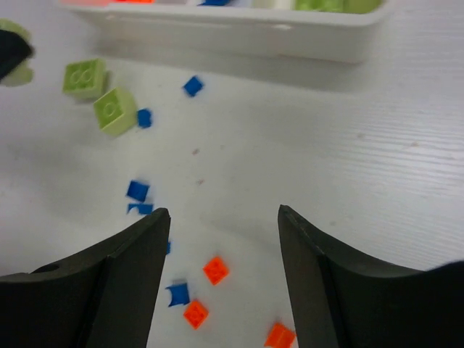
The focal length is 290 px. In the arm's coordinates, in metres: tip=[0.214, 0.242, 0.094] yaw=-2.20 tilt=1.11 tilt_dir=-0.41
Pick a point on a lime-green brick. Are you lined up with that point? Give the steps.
Lime-green brick: at (114, 109)
Going straight down, the gripper lands at: (266, 217)
Offset right in the image ≈ -0.132 m
Offset up in the image ≈ 0.101 m
Image right, in the arm's axes = (cos(yaw), sin(yaw)) = (cos(-2.20), sin(-2.20)) = (-0.589, -0.808)
Image up, in the arm's axes = (-sin(yaw), cos(yaw)) = (0.808, -0.589)
Move = offset right × image right + offset up × image up = -0.132 × (-0.589, -0.808) + 0.101 × (0.808, -0.589) = (0.159, 0.047) m
Target = tip + move = (0.214, 0.242) + (0.159, 0.047) = (0.373, 0.289) m
Length of the move = √(0.159² + 0.047²) = 0.166 m
Lined up (within 0.02 m)? 0.166 ≥ 0.02, so no
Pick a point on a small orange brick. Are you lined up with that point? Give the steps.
Small orange brick: at (196, 313)
Going straight down, the gripper lands at: (266, 217)
Offset right in the image ≈ -0.062 m
Offset up in the image ≈ -0.075 m
Image right, in the arm's axes = (cos(yaw), sin(yaw)) = (cos(-2.20), sin(-2.20)) = (-0.589, -0.808)
Image up, in the arm's axes = (-sin(yaw), cos(yaw)) = (0.808, -0.589)
Move = offset right × image right + offset up × image up = -0.062 × (-0.589, -0.808) + (-0.075) × (0.808, -0.589) = (-0.024, 0.094) m
Target = tip + move = (0.214, 0.242) + (-0.024, 0.094) = (0.190, 0.336) m
Length of the move = √((-0.024)² + 0.094²) = 0.097 m
Lined up (within 0.02 m)? 0.097 ≥ 0.02, so no
